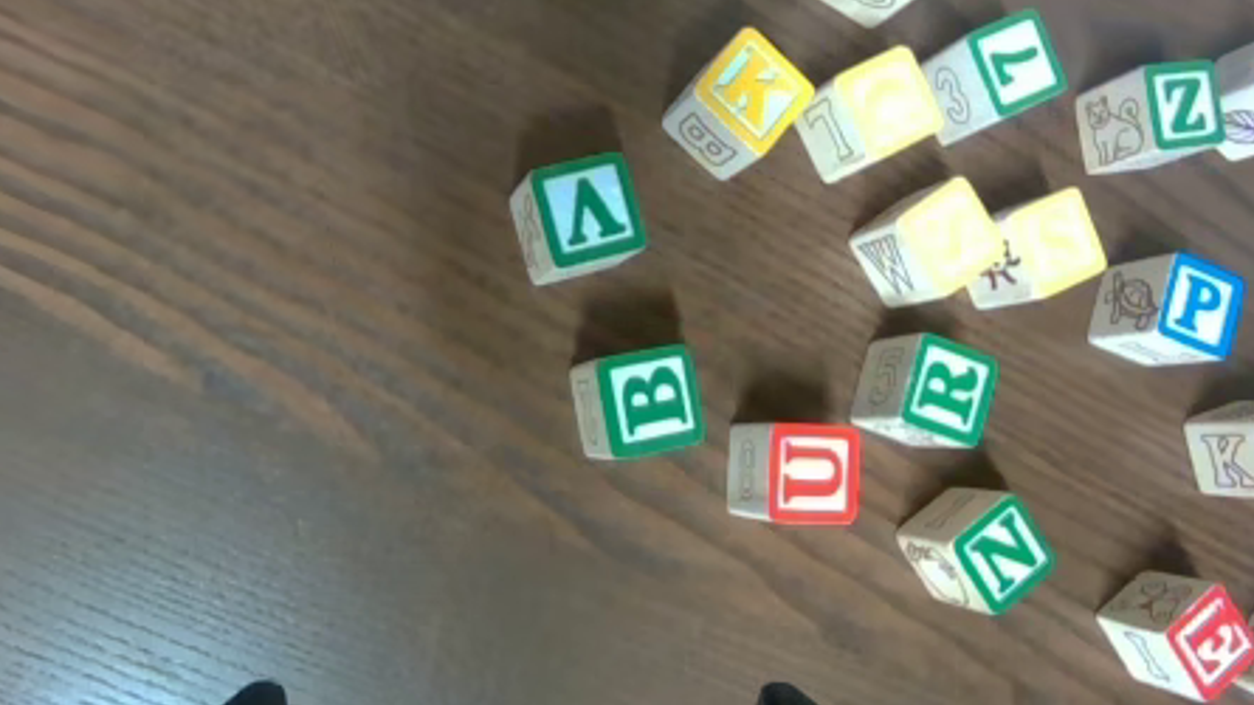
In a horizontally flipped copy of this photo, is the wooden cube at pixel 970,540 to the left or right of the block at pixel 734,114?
left
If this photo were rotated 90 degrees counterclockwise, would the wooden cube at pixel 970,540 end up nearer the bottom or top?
top
